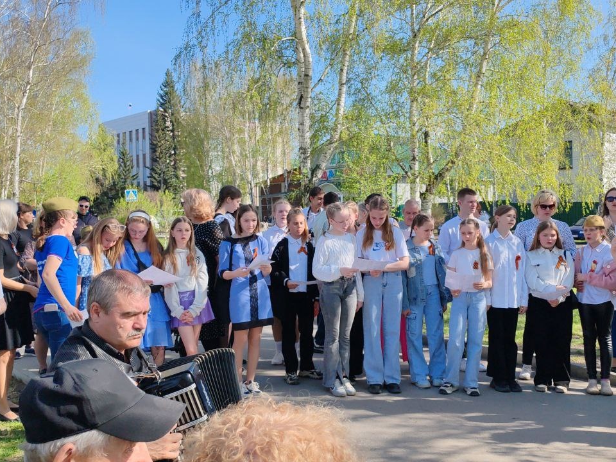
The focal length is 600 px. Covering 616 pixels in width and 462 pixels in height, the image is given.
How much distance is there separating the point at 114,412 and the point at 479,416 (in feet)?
15.5

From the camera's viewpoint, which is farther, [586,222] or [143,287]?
[586,222]

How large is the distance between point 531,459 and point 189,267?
11.8ft

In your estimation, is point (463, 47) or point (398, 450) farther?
point (463, 47)

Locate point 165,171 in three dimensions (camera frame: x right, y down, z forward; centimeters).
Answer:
(-1570, -657, 6724)

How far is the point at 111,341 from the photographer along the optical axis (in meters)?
2.66

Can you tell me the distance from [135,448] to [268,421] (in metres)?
0.50

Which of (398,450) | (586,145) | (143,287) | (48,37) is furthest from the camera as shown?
(48,37)

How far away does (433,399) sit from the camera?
20.6 ft

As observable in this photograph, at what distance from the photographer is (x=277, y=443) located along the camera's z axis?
59.4 inches

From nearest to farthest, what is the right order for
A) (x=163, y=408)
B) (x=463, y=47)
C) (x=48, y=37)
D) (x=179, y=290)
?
(x=163, y=408)
(x=179, y=290)
(x=463, y=47)
(x=48, y=37)

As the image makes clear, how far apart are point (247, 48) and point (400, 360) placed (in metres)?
8.37

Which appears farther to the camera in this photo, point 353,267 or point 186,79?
point 186,79

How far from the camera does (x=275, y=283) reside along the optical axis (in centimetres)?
724

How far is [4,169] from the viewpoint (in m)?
34.9

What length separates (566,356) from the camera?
6.46 m

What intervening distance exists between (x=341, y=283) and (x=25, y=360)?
15.1 feet

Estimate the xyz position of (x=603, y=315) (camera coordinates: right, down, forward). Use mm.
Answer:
(3207, 916, 6423)

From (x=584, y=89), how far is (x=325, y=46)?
294 inches

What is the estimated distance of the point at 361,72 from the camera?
1383cm

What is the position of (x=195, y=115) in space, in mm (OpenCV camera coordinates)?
(-8051, -8296, 43447)

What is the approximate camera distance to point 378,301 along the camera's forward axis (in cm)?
665

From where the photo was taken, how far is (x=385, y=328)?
6.66 meters
